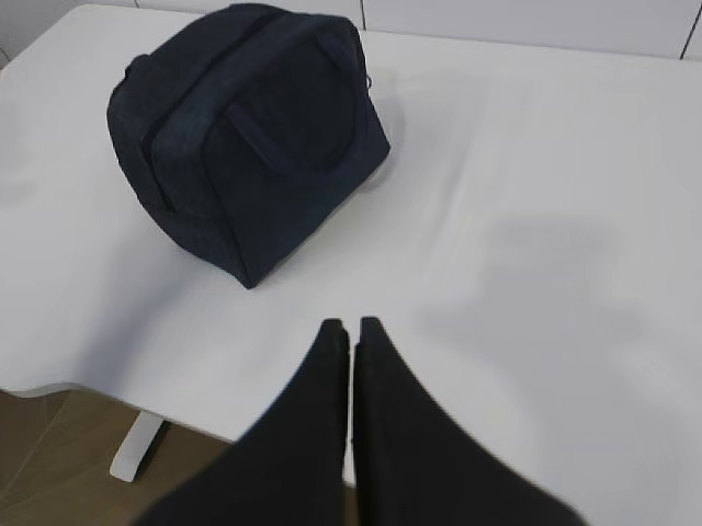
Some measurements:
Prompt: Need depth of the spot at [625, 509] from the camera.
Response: 36.9 centimeters

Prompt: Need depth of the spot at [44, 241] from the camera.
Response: 59.9 centimeters

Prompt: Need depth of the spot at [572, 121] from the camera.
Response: 59.8 centimeters

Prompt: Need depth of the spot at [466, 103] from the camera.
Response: 64.0 centimeters

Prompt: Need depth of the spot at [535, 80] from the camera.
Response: 64.7 centimeters

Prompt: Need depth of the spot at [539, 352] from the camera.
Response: 44.4 centimeters

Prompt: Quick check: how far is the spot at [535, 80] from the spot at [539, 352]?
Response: 35.6 centimeters

